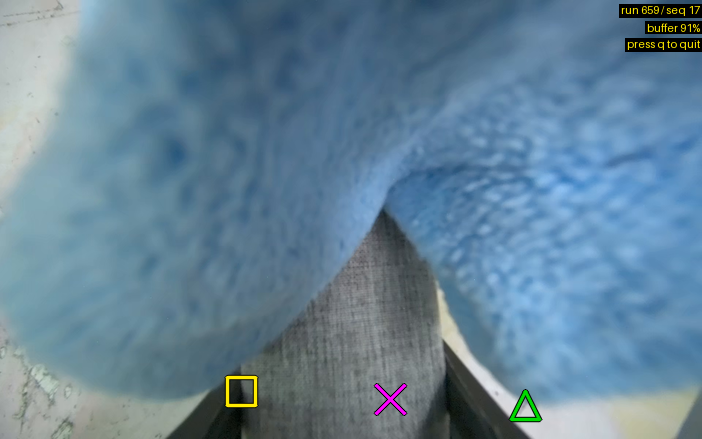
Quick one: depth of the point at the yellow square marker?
7.7 centimetres
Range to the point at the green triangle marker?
9.5 centimetres
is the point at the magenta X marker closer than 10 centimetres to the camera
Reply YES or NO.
YES
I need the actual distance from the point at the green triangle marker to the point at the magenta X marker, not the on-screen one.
6.9 centimetres
